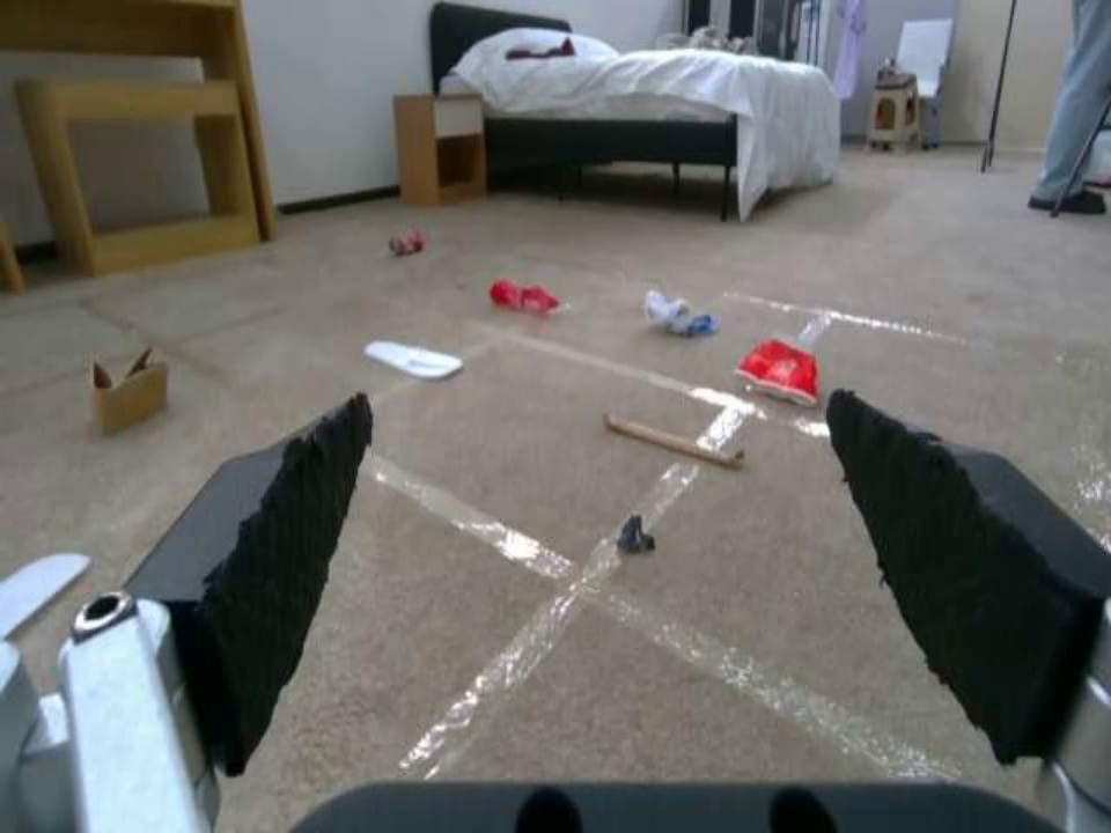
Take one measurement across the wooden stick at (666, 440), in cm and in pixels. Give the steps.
Real span ≈ 24.7 cm
Endpoints: (605, 423), (743, 462)
Apparent span = √((743 − 605)² + (462 − 423)²) = 143 px
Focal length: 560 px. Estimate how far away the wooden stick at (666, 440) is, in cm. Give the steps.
Depth = focal length × real span / apparent span = 560 × 24.7 / 143 = 96.7 cm
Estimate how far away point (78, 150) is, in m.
2.22
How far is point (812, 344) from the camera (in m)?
1.35
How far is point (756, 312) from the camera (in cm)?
154.9
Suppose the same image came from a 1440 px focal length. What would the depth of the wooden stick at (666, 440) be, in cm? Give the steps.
Depth = focal length × real span / apparent span = 1440 × 24.7 / 143 = 248.7 cm
